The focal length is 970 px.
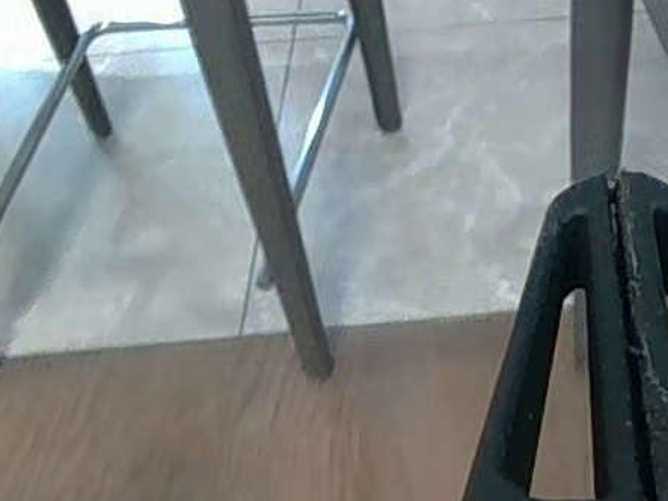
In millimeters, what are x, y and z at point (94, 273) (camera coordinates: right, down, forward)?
(-255, 26, 1142)

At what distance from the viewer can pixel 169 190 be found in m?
1.233

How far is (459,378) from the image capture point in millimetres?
937

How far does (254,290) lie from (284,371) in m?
0.125

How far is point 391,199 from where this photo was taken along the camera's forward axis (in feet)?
3.771

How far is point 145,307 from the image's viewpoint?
108.6 centimetres

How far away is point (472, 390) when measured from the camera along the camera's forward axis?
0.932 meters

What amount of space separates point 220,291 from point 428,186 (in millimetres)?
269

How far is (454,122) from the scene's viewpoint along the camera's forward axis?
1.242 meters

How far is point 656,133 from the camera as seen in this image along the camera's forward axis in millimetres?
1159

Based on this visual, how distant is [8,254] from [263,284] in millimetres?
306

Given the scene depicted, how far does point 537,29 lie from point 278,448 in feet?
2.505

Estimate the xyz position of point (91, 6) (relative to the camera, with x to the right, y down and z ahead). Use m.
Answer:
(-0.371, -0.385, 1.632)

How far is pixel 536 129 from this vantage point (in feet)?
3.948

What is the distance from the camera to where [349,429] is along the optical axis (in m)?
0.918

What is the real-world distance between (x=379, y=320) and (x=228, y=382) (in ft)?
0.521

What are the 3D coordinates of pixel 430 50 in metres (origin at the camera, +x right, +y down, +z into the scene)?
(0.140, -0.284, 1.380)

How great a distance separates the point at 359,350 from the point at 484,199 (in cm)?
25.5
